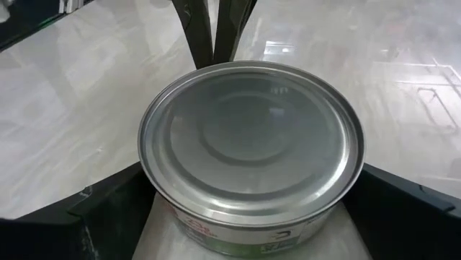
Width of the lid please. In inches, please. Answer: about 3.3 inches
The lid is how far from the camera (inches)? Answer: about 3.8 inches
